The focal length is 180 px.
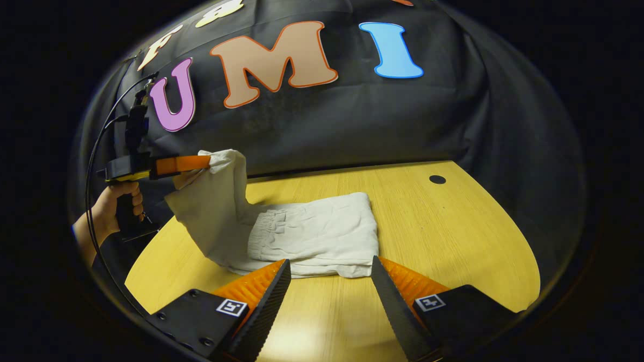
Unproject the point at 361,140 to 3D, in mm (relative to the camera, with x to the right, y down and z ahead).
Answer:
(125, -148, 535)

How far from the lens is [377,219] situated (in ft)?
1.196

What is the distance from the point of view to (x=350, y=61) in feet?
1.289

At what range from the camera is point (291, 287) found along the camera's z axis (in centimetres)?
24.3

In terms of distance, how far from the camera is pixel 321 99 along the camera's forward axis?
47.0 cm

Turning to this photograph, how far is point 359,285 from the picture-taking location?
0.228 meters

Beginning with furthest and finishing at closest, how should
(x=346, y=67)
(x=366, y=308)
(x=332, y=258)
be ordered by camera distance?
(x=346, y=67), (x=332, y=258), (x=366, y=308)

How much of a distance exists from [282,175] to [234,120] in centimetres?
30.7

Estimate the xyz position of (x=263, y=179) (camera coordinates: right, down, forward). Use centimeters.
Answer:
(-24.0, -0.7, 67.8)

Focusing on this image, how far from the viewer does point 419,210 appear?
1.169 feet

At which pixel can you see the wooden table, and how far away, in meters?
(468,244), 0.231 meters

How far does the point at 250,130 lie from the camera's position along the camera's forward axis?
54.2 centimetres

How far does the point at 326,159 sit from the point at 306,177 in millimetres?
104

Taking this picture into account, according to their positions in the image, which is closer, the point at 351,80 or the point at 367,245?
the point at 367,245

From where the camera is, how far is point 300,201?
0.490m

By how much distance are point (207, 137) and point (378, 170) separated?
65.6 centimetres

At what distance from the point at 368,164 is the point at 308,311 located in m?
0.535

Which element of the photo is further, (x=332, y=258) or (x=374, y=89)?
(x=374, y=89)
